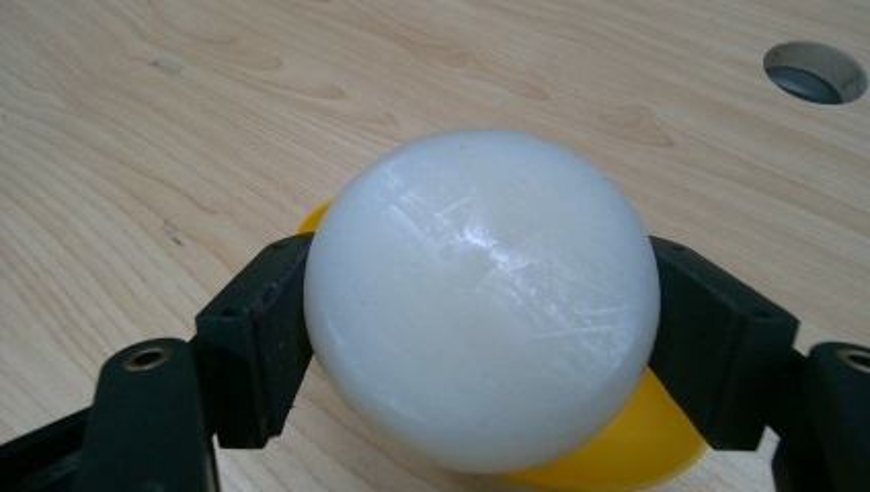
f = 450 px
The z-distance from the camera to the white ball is 7.2 cm.
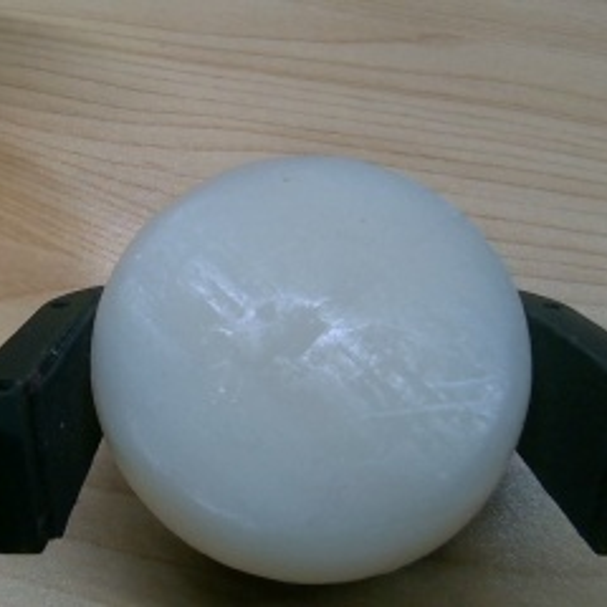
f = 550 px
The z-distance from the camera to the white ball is 7.0 cm.
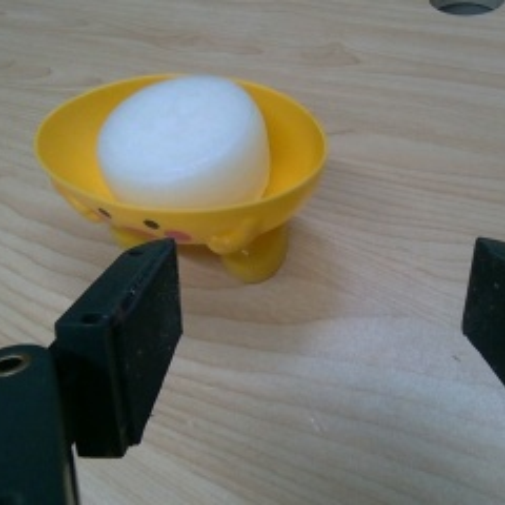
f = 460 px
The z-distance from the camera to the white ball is 16.3 cm.
